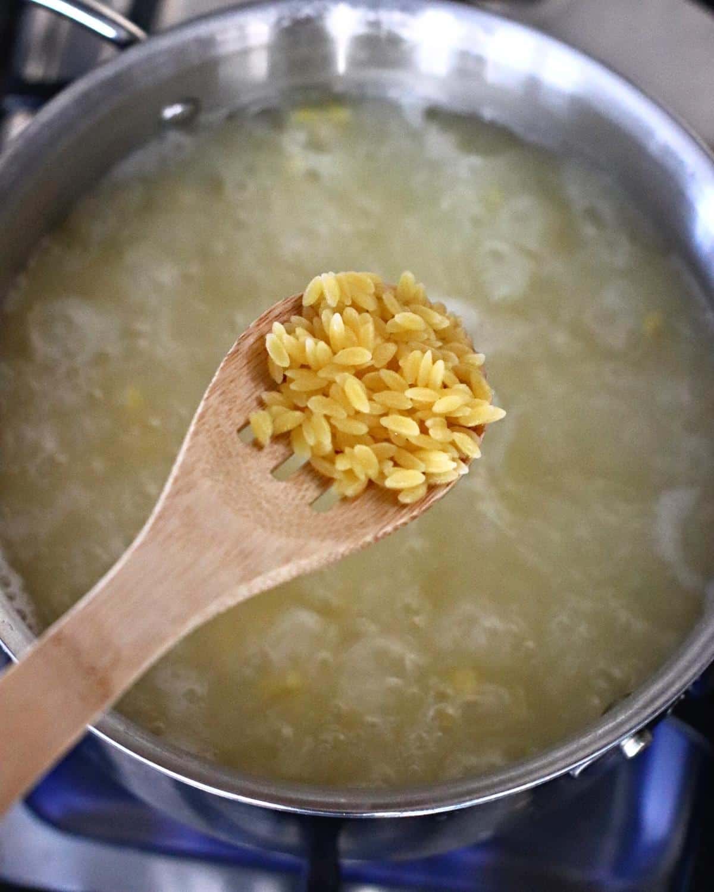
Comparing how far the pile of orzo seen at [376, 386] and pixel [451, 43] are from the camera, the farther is pixel [451, 43].
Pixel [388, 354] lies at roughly 36.8 cm from the camera.
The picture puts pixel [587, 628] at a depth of 41.5 cm.
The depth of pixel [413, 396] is 35.8 cm.
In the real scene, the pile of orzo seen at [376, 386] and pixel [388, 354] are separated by 0.8 cm, point to point.
